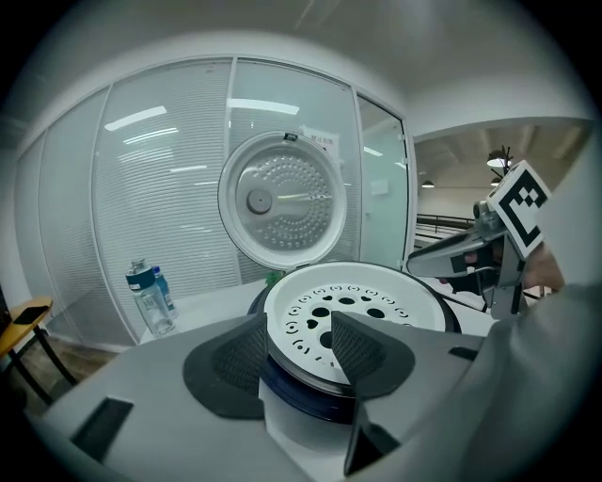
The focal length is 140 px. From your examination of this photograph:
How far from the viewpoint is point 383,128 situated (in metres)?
1.299

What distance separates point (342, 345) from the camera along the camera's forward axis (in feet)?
0.244

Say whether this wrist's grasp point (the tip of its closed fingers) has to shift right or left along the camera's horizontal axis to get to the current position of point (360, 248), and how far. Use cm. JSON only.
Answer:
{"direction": "right", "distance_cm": 59.0}

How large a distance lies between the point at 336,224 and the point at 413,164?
79.45 inches

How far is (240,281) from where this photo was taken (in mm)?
940

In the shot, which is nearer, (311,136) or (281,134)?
(281,134)

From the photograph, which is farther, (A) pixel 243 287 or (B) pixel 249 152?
(A) pixel 243 287

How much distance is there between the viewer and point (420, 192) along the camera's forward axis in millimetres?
3686

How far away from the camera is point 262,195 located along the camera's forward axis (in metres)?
0.232

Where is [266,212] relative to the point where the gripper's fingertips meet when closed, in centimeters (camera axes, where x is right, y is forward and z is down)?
(-6.7, 13.8, -10.9)

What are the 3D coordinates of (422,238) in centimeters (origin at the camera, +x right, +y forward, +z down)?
(189.1, 178.8, -7.2)

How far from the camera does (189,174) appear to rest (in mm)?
692

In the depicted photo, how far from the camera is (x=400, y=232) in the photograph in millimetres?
1694

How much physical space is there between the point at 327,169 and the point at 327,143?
94.2 centimetres

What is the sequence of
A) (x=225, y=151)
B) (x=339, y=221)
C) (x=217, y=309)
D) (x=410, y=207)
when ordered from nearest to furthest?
(x=339, y=221)
(x=217, y=309)
(x=225, y=151)
(x=410, y=207)

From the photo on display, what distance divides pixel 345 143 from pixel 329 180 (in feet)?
3.515

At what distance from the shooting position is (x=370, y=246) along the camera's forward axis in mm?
2069

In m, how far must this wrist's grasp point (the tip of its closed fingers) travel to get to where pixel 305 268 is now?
0.142

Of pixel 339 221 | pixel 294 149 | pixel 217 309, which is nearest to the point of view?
pixel 294 149

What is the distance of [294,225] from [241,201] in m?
0.110

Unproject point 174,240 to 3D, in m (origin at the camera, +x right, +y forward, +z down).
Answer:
(-0.784, 0.727, -0.018)

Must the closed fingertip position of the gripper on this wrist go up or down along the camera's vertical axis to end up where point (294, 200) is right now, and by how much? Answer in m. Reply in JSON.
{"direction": "up", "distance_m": 0.137}

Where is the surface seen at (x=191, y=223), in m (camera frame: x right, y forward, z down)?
(-0.668, 0.755, -0.123)

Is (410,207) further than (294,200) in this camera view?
Yes

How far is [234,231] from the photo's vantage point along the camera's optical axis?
0.703 ft

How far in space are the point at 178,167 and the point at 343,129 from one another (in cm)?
128.4

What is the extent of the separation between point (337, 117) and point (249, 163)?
1266mm
